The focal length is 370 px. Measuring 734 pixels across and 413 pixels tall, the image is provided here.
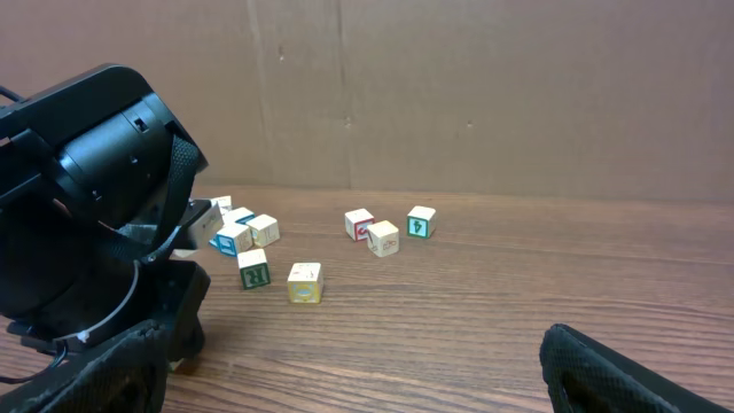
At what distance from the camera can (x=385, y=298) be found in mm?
384

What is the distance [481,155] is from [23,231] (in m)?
0.541

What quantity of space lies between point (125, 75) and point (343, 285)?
0.287 meters

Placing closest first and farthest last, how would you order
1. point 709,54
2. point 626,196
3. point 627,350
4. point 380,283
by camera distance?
point 627,350, point 380,283, point 709,54, point 626,196

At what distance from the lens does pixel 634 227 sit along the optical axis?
48.7 cm

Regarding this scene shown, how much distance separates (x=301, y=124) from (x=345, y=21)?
0.574ft

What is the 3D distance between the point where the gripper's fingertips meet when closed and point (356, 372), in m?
0.234

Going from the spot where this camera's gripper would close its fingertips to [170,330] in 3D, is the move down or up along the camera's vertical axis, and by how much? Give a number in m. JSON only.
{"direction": "down", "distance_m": 0.042}

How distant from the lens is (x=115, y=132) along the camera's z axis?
0.596ft

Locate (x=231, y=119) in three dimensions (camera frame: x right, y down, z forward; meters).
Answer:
(-0.231, -0.148, 0.647)

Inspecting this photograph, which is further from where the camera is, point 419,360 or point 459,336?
point 459,336

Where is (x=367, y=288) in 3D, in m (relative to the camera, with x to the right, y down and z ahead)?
(0.004, 0.090, 0.402)

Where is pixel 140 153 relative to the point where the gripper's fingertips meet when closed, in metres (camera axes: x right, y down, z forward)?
(-0.114, -0.061, 0.094)

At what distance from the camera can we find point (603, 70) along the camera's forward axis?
0.498m

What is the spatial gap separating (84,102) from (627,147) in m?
0.626

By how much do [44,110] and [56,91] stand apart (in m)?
0.011

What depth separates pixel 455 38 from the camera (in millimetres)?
519

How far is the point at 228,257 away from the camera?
471 mm

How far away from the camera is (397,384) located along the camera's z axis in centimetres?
29.2

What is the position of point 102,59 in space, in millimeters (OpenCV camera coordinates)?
(-465, -260, 657)

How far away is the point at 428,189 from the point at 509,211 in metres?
0.137

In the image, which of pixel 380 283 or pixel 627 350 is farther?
pixel 380 283

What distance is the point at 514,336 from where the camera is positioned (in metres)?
0.329

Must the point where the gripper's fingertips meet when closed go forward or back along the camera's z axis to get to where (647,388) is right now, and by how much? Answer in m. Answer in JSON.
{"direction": "back", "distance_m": 0.032}

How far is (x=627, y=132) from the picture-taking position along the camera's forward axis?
524mm

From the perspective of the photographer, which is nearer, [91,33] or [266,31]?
[266,31]

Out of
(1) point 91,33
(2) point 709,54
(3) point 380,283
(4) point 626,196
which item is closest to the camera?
(3) point 380,283
